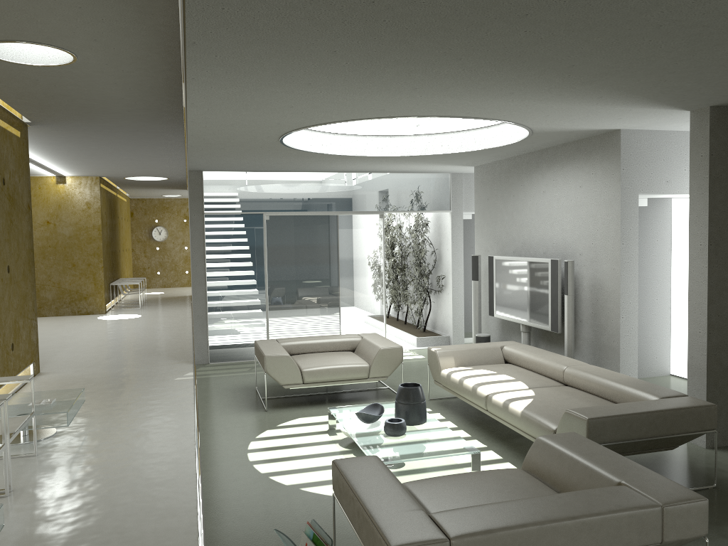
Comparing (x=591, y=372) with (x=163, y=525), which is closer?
(x=163, y=525)

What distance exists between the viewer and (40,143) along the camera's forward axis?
9.86m

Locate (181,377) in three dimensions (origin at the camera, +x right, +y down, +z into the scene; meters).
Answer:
(-2.32, 1.33, 8.00)

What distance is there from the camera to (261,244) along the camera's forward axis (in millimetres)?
8999

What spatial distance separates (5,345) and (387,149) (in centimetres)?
485

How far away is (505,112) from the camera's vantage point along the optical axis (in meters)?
4.98

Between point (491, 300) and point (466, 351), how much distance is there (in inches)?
68.0

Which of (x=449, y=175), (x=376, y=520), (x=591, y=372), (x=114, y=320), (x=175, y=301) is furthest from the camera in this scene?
(x=175, y=301)

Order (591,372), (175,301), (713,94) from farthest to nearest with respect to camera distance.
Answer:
1. (175,301)
2. (591,372)
3. (713,94)

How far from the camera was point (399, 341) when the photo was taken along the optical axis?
10406mm

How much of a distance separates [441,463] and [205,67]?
128 inches

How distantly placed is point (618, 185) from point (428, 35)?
3.60 meters

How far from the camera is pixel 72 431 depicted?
229 inches

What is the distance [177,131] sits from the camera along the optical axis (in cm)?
901

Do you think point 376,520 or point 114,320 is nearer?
point 376,520

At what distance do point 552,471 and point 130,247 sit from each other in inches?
831

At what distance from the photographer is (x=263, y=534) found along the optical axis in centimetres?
372

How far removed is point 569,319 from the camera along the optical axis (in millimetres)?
6225

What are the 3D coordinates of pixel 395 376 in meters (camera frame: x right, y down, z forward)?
(0.39, 1.29, 7.84)

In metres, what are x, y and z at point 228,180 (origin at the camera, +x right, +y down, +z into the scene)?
(-1.90, -1.29, 8.83)

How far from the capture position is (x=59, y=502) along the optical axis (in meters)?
4.25

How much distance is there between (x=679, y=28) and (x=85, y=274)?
14.6m
